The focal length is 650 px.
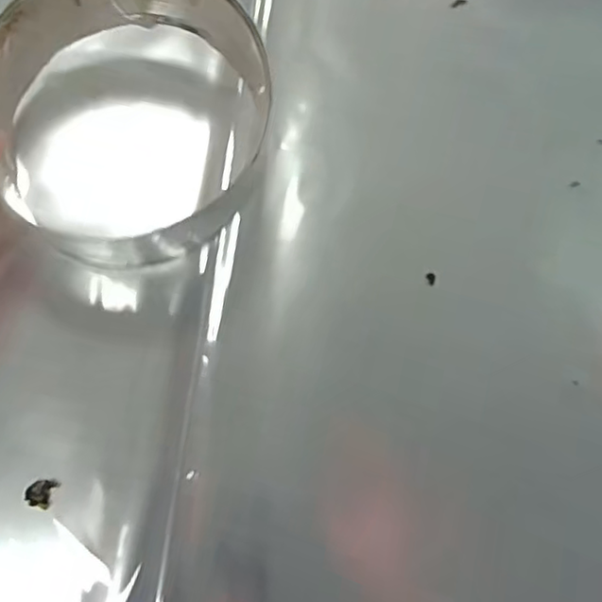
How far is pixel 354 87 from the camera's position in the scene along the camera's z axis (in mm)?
551

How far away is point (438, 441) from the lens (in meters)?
0.52

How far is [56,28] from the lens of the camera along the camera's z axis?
1.466 ft

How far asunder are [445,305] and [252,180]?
6.43 inches

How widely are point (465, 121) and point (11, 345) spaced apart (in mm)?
405

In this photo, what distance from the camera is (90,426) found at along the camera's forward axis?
44.9cm

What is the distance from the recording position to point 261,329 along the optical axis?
482 millimetres

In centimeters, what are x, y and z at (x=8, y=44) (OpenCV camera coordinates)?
(-20.7, -18.0, 41.2)

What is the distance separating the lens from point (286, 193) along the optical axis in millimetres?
497

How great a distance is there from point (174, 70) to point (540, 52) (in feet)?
1.02

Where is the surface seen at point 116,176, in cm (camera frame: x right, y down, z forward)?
(-15.5, -10.4, 52.5)

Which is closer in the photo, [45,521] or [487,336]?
[45,521]

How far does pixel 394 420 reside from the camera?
0.51m

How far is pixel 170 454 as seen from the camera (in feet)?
1.47

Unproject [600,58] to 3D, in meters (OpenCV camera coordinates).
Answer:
(0.244, -0.208, 0.589)

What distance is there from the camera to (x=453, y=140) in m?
0.56

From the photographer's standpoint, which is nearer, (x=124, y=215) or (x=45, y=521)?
(x=45, y=521)

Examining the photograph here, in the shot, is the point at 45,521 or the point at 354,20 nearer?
the point at 45,521

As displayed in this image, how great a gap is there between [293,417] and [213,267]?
0.12 meters

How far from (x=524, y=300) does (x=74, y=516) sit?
347mm

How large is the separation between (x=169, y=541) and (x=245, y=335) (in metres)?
0.14
